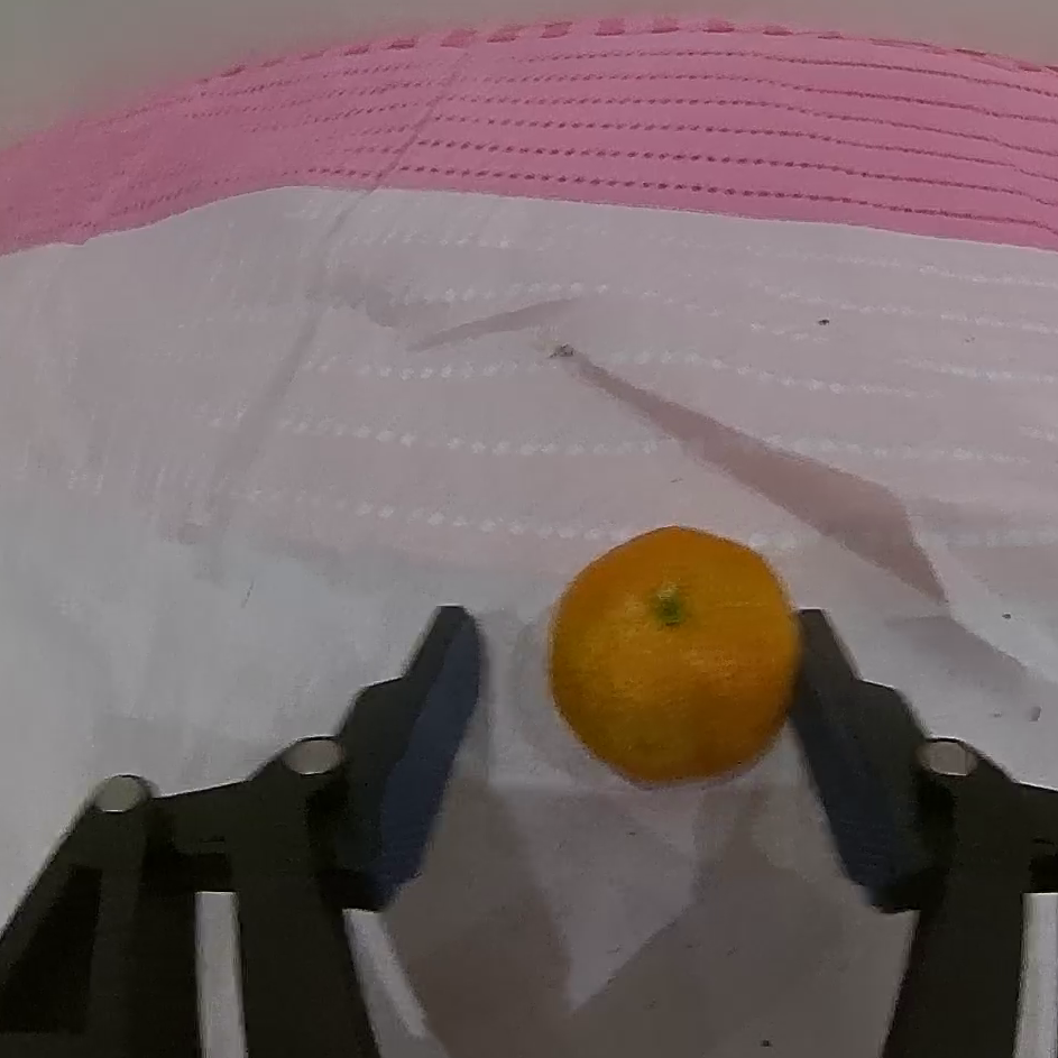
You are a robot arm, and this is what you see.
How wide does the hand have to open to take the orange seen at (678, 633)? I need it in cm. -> 3.8 centimetres
